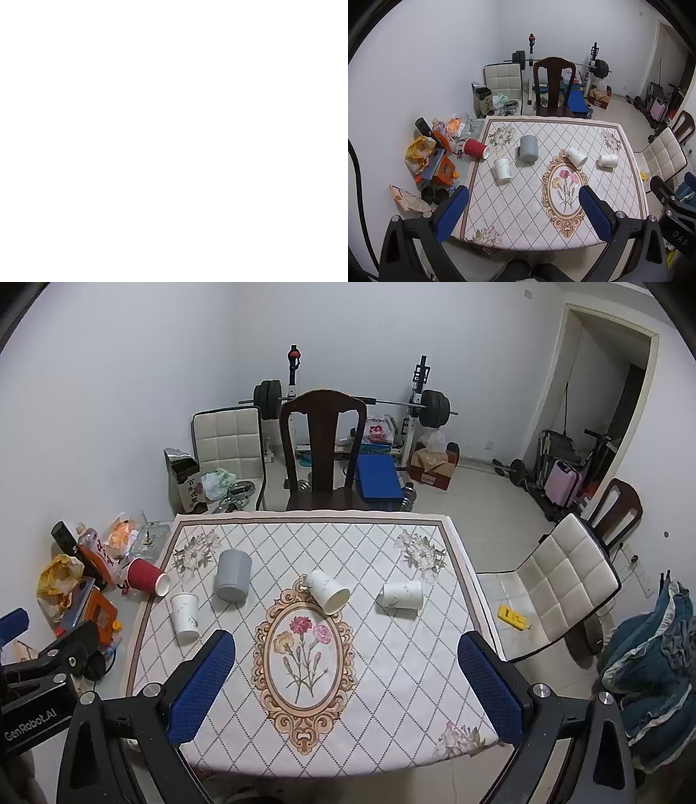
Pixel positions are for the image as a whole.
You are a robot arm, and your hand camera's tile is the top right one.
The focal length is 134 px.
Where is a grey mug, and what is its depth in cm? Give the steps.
Pixel: (528, 148)
Edge pixels: (527, 135), (527, 162)
Span in pixels = 162 - 135 = 27 px
True span ≈ 12.7 cm
Distance = focal length * true span / span in pixels = 134 * 12.7 / 27 = 63.0 cm
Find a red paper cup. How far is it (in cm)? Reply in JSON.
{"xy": [476, 148], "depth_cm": 60.1}
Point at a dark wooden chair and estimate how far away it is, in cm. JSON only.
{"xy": [553, 86], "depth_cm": 123.1}
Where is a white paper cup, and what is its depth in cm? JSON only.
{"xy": [502, 169], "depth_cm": 54.2}
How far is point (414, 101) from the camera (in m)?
0.461
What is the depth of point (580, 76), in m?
1.946
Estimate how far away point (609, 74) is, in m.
1.945
